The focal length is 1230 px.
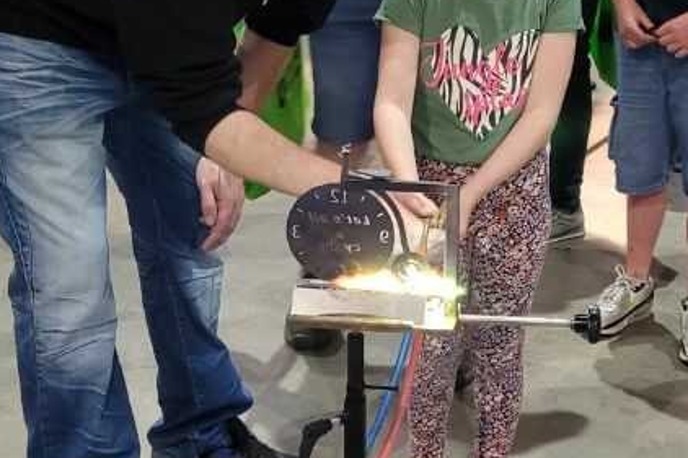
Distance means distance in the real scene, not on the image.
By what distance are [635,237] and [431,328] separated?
180cm

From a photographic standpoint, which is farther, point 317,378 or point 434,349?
point 317,378

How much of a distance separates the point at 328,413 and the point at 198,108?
1172 millimetres

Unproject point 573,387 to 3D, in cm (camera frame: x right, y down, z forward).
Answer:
(50, 34, 265)

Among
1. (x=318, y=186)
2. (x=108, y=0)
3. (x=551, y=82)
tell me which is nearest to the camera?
(x=318, y=186)

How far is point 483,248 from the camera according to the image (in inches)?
79.1

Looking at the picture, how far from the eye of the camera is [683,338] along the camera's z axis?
108 inches

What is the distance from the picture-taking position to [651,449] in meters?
2.42

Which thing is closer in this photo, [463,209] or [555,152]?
[463,209]

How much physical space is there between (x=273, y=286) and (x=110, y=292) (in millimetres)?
1259

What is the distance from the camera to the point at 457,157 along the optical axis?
2013mm

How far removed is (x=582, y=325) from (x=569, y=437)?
132 cm

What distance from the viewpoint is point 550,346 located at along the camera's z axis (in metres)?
2.82

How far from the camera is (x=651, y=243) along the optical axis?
288cm

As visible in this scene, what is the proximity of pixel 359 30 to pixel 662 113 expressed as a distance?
0.77 meters

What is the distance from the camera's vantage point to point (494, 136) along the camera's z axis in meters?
2.00

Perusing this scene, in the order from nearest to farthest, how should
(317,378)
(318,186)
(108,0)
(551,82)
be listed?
(318,186), (108,0), (551,82), (317,378)

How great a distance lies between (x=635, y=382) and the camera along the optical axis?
8.78 ft

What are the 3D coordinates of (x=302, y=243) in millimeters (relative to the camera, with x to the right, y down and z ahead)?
(-40, 14, 1220)

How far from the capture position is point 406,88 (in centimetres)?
197

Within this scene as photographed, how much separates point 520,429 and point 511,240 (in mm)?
622

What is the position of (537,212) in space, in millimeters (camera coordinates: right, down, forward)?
(322, -27, 2031)
